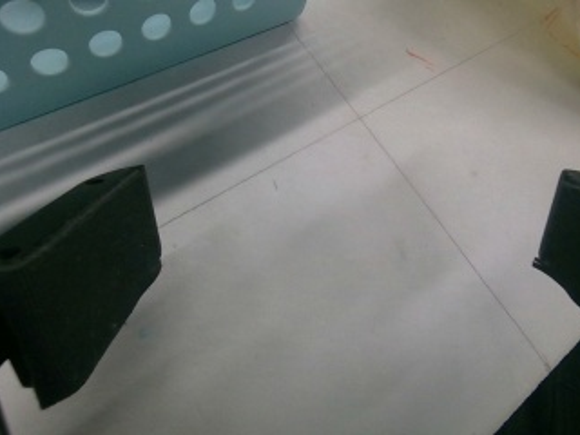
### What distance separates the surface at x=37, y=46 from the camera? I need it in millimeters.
About 103 mm.

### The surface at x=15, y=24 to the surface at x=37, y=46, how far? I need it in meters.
About 0.008 m.

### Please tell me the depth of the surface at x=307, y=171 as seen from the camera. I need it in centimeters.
About 13.5 cm.

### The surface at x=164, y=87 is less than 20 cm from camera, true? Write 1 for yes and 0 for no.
1

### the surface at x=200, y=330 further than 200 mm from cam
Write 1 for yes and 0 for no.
0

